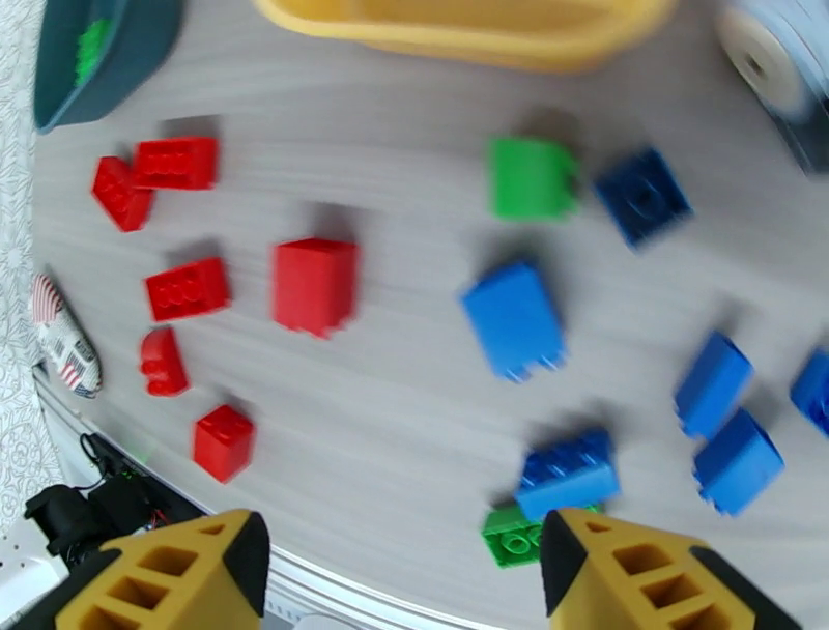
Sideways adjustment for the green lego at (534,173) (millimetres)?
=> Right 44 millimetres.
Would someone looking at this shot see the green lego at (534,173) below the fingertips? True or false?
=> False.
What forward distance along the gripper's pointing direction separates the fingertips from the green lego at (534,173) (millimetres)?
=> Roughly 103 millimetres.
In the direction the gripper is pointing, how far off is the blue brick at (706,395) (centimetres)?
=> Roughly 5.8 centimetres.
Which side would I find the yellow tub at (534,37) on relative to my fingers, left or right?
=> Right.
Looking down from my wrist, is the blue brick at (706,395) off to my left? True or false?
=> False.
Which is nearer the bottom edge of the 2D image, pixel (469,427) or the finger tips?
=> The finger tips.
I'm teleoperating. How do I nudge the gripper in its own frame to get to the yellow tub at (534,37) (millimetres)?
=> Right 34 millimetres / up 111 millimetres / forward 73 millimetres.
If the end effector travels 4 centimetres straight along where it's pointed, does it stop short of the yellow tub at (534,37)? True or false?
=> True.
